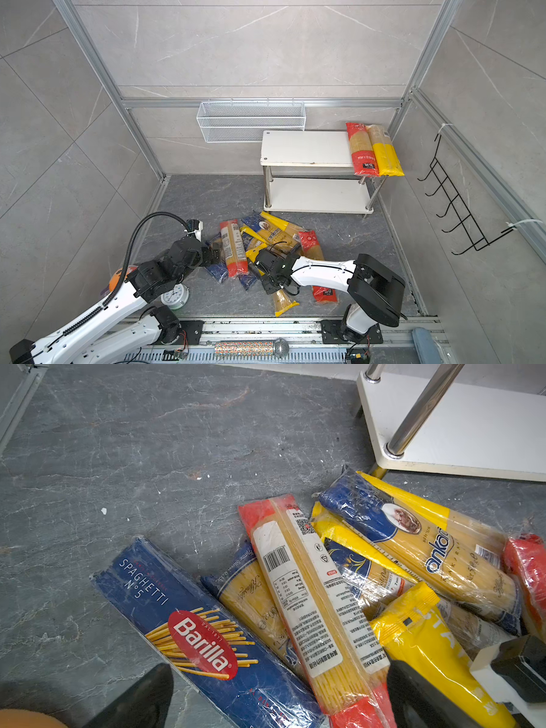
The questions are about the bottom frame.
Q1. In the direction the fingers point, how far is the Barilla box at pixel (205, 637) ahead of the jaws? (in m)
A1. 0.096 m from the fingertips.

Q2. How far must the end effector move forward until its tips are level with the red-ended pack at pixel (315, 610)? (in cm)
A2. The red-ended pack at pixel (315, 610): 10.8 cm.

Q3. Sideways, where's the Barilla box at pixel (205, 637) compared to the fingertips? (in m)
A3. 0.072 m to the left or so.

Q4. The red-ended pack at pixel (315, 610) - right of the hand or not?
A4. Yes.

